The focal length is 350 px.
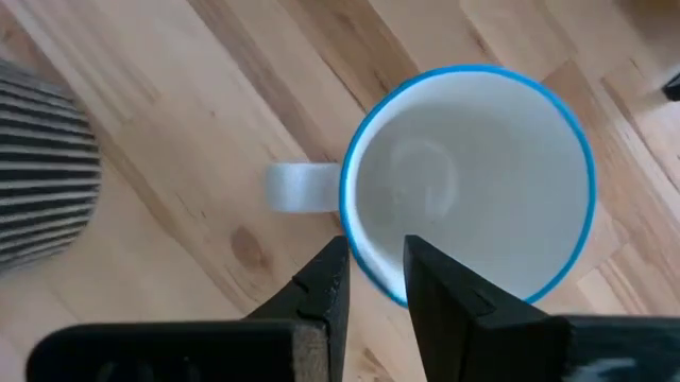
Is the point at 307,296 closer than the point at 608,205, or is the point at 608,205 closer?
the point at 307,296

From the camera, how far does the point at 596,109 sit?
0.22 meters

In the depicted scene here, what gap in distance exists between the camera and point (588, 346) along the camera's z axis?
0.04 meters

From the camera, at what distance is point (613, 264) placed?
223 millimetres

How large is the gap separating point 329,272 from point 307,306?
0.02 metres

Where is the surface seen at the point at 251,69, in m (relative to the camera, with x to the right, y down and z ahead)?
(-0.058, -0.075, 0.211)

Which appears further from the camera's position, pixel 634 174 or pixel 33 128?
pixel 634 174

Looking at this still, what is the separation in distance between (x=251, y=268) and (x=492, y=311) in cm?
18.1

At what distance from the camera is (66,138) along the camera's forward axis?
187mm

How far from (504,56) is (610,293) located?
16.9 cm

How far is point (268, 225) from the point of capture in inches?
8.53

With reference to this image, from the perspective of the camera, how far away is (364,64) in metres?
0.21

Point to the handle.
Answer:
[298,186]

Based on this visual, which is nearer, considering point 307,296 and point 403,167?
point 307,296

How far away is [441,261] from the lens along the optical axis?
8.5cm

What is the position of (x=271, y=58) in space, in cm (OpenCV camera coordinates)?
(-4.6, -8.1, 21.1)

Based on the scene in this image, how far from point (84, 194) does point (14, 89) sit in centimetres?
6.1

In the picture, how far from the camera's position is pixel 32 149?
0.16 metres
